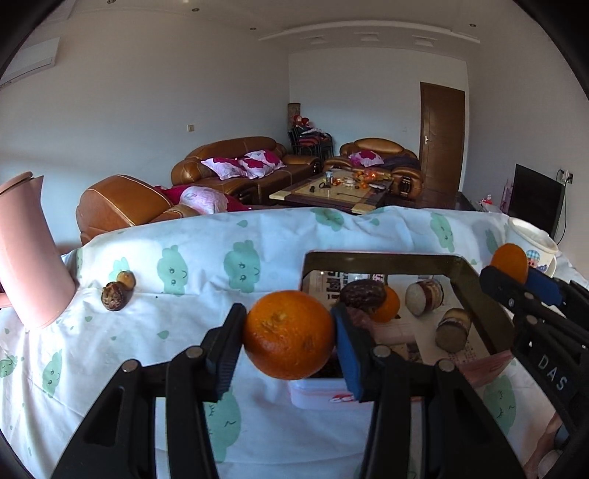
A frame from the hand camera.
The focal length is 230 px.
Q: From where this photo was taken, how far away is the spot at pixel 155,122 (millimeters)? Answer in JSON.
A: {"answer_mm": 1854}
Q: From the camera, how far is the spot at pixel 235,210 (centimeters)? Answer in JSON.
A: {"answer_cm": 141.0}
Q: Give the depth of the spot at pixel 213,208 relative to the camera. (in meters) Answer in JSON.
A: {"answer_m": 1.221}
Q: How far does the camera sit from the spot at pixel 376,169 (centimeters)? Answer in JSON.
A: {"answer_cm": 289.0}
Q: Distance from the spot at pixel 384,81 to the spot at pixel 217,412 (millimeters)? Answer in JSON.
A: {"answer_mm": 4664}
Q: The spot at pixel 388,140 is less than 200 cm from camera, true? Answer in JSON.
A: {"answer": false}
